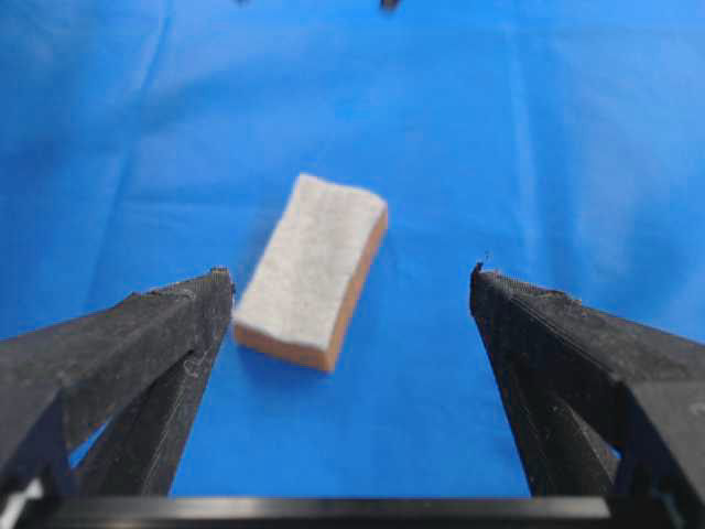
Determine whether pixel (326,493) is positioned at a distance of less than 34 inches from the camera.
yes
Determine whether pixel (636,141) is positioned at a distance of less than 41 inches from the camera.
yes
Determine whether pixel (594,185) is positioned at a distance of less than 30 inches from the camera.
yes
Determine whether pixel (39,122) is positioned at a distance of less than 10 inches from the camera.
no
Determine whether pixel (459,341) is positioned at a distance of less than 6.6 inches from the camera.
no
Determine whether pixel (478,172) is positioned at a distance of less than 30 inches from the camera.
yes
